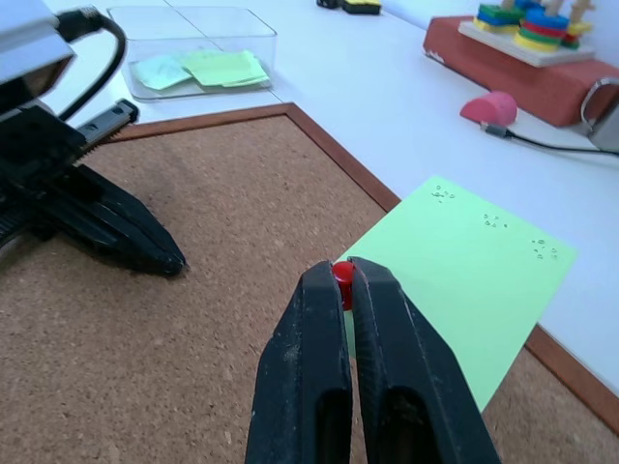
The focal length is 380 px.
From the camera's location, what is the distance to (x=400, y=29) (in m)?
0.63

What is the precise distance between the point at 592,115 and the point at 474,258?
1.337 ft

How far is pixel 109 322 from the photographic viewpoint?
0.573 feet

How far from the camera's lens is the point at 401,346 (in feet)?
0.21

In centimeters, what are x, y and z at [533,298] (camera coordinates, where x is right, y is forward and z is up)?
(7.4, 12.2, -2.1)

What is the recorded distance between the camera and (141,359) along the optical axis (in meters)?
0.16

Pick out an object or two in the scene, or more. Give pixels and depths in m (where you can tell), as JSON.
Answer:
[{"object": "red pushpin", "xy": [342, 279]}, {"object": "green note", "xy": [455, 272], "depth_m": 0.125}]

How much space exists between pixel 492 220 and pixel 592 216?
0.808ft

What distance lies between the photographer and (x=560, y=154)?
15.23 inches

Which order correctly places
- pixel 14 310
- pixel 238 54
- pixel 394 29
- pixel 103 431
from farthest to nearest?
pixel 394 29
pixel 238 54
pixel 14 310
pixel 103 431

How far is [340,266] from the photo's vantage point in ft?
0.33

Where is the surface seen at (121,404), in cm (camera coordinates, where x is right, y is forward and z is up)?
(-7.3, 15.0, -6.9)

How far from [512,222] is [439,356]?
96 millimetres

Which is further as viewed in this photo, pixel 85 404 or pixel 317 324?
pixel 85 404

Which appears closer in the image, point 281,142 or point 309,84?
point 281,142

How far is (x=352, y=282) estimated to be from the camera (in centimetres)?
9.5

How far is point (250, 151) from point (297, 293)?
23.2cm

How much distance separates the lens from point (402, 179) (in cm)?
30.9
